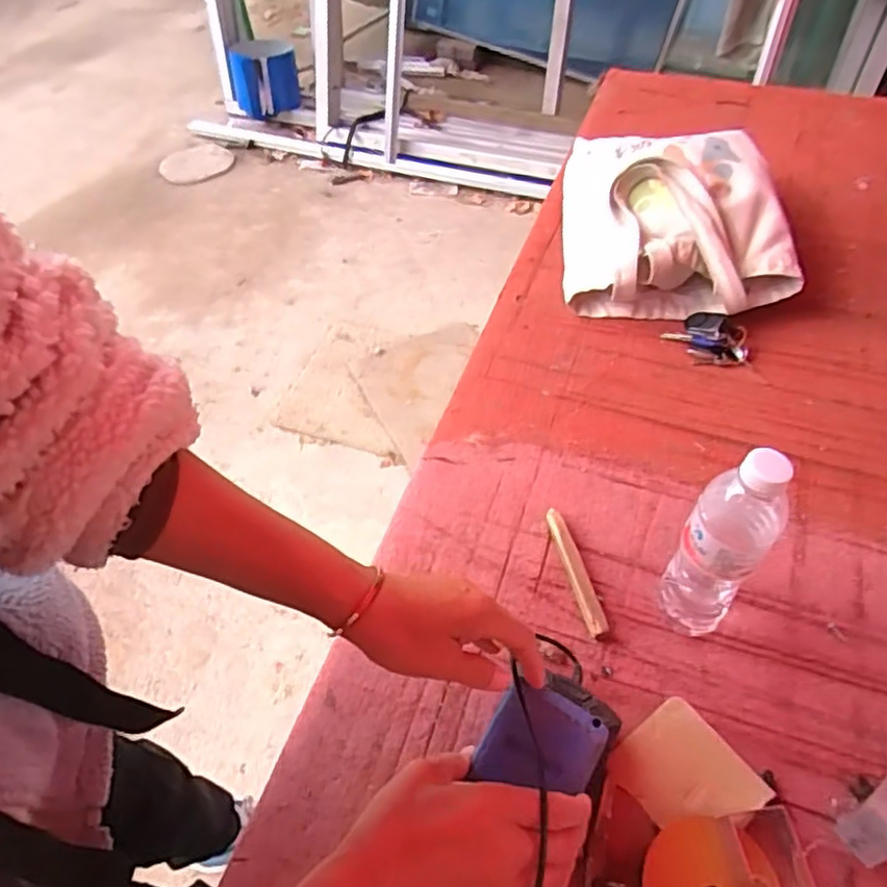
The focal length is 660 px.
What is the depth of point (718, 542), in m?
0.512
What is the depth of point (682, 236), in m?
0.843
